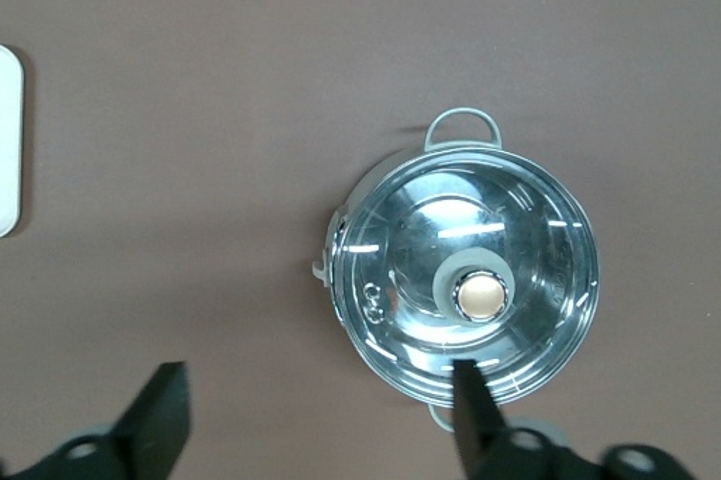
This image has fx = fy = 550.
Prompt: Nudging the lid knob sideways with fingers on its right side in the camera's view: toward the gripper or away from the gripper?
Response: toward the gripper

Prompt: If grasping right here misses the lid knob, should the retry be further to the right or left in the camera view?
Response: right

